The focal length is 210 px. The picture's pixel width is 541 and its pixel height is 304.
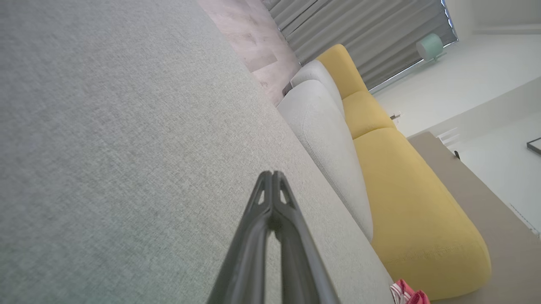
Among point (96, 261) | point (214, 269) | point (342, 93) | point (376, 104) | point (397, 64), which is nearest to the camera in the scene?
point (96, 261)

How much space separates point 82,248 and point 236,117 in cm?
18.8

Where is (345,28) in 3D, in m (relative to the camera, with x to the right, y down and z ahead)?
(1.119, -1.961, 3.010)

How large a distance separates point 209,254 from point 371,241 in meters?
0.800

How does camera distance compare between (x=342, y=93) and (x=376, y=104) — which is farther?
(x=342, y=93)

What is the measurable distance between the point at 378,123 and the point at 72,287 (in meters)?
1.842

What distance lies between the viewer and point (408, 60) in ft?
9.948

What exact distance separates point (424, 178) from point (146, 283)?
3.792 feet

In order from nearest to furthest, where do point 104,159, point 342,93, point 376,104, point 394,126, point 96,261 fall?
point 96,261 < point 104,159 < point 394,126 < point 376,104 < point 342,93

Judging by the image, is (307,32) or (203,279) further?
(307,32)

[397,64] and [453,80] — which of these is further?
[397,64]

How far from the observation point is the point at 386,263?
0.754 metres

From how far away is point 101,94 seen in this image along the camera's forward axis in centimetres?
13.5

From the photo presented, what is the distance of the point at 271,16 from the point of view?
3126 millimetres

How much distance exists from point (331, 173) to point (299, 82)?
1.268 meters

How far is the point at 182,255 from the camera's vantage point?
0.438 ft

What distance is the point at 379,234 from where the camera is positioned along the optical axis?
33.06 inches

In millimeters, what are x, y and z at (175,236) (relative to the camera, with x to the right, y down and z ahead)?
(-63, 50, 135)

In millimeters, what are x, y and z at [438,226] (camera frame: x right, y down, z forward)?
(612, 239, 728)

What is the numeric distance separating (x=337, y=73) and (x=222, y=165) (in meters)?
2.767

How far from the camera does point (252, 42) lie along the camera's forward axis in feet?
5.679

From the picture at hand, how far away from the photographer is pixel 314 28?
10.162 ft

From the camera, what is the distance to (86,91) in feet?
0.421
